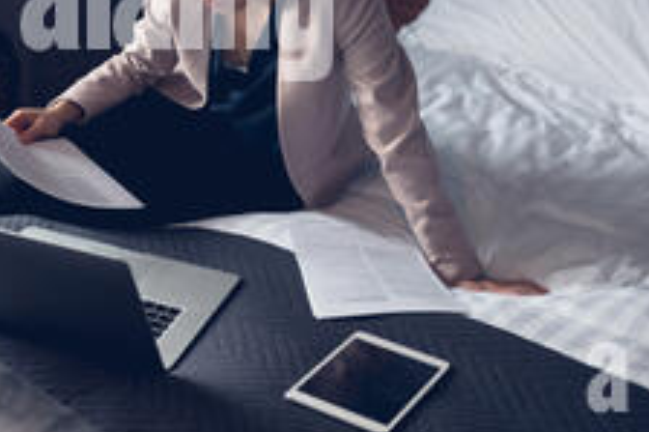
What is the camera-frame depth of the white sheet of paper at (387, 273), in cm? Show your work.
Edges: (311, 311), (462, 304)
Actual span across the line of sight ~ 22.1 cm
Apparent span = sqrt((462 - 311)**2 + (311 - 304)**2) = 151 px
Focal length ~ 1260 px
Depth = focal length * actual span / apparent span = 1260 * 22.1 / 151 = 184.4 cm
